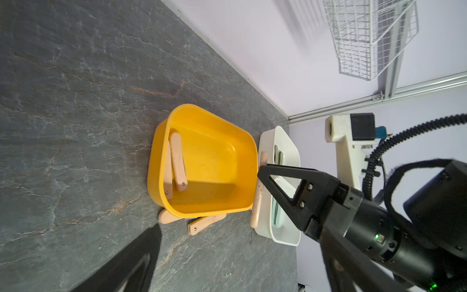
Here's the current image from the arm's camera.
lateral correction for the yellow tub at pixel (x=219, y=147) ... Left
forward reach from the jaw tips to the yellow tub at pixel (x=219, y=147) ... 29.3 cm
